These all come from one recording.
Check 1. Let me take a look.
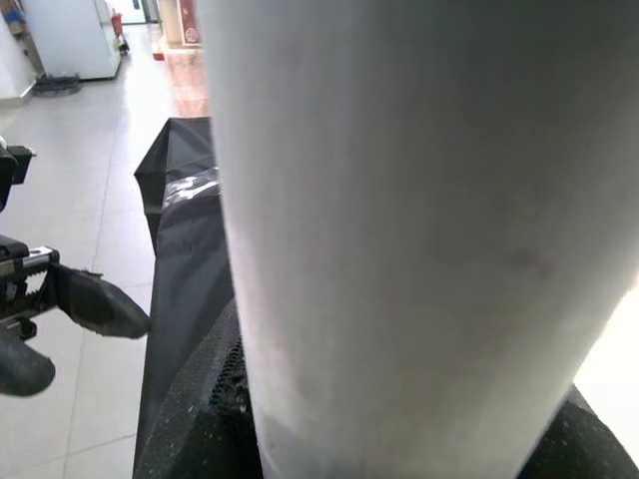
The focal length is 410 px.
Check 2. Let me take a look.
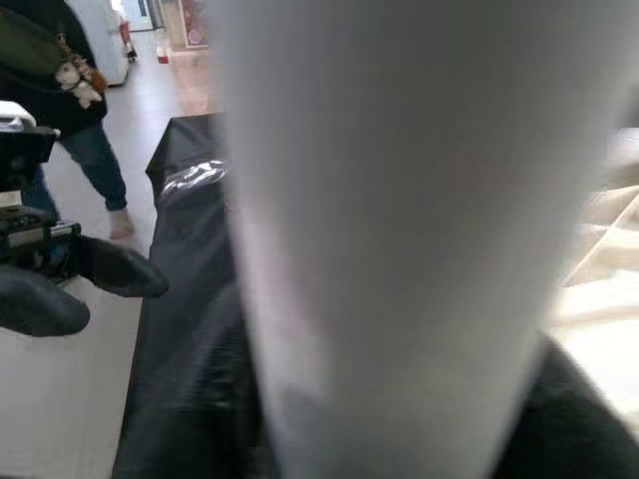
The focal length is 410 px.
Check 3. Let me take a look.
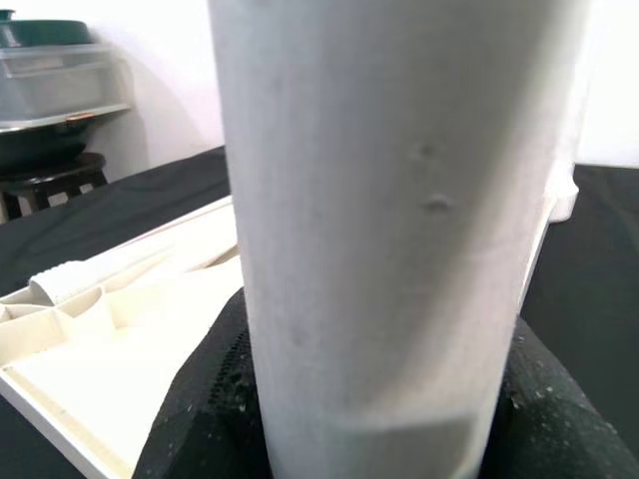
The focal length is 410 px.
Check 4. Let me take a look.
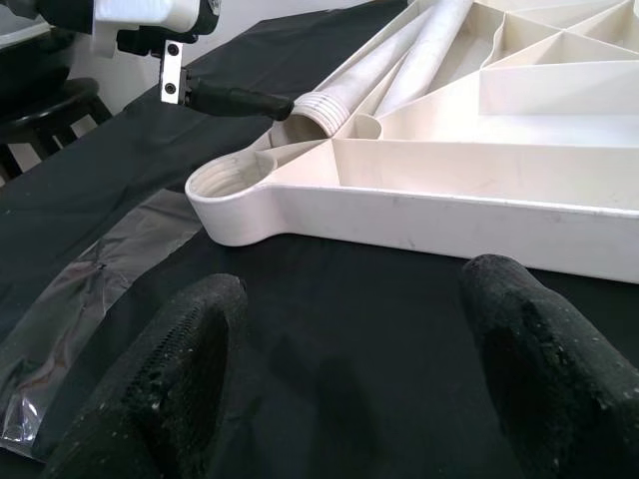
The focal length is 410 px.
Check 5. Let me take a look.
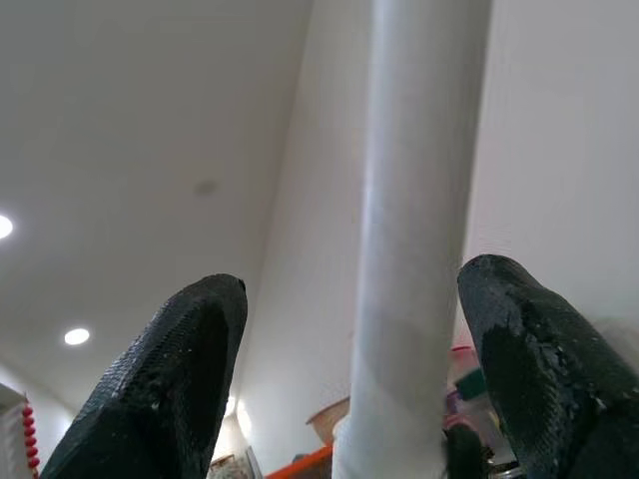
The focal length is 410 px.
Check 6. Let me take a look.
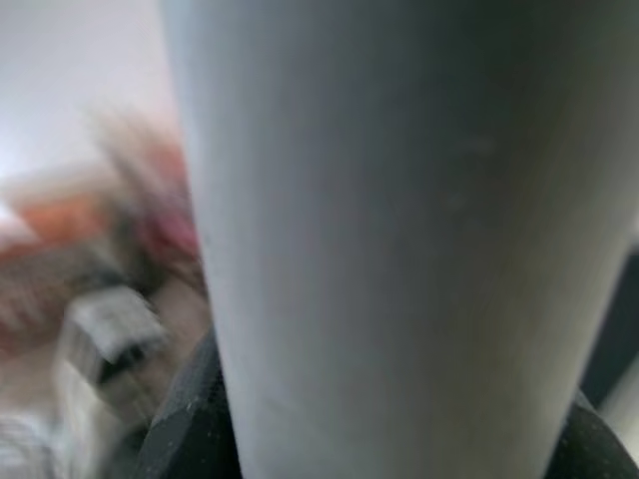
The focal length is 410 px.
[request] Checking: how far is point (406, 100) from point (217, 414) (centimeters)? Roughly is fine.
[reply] Approx. 6 centimetres.
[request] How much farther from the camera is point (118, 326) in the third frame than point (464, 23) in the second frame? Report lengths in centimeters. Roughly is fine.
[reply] 23 centimetres.
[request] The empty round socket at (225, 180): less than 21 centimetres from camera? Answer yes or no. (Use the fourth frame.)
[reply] No.
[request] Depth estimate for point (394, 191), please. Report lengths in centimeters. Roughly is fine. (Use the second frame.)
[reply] Approx. 5 centimetres.
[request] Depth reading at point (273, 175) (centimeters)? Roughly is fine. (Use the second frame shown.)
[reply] Approx. 5 centimetres.
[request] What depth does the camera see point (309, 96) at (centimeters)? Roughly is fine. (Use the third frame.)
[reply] Approx. 4 centimetres.
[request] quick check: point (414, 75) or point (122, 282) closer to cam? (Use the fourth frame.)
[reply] Point (122, 282).
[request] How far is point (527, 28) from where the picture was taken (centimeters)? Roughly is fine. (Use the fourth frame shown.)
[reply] Approx. 36 centimetres.
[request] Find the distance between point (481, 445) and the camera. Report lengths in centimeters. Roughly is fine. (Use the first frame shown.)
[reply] Approx. 6 centimetres.
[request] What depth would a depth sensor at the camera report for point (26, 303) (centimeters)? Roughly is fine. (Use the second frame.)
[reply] Approx. 18 centimetres.
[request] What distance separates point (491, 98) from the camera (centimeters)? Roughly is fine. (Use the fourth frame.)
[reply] Approx. 30 centimetres.
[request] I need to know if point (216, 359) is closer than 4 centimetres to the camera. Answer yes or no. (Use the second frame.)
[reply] No.
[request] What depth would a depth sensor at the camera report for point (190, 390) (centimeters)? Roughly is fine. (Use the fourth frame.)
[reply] Approx. 7 centimetres.
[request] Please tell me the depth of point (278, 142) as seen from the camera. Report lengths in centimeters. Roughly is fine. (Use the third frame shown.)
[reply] Approx. 5 centimetres.
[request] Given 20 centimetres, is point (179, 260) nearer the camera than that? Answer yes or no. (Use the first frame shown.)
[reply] No.
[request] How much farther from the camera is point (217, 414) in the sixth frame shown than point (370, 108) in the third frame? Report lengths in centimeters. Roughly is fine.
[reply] 2 centimetres.
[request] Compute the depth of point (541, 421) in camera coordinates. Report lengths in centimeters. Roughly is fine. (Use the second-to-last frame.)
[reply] Approx. 6 centimetres.
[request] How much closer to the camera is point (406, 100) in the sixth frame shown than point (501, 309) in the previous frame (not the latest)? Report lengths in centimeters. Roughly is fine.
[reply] 3 centimetres.
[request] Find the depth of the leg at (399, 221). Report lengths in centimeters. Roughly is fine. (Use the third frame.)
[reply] Approx. 5 centimetres.
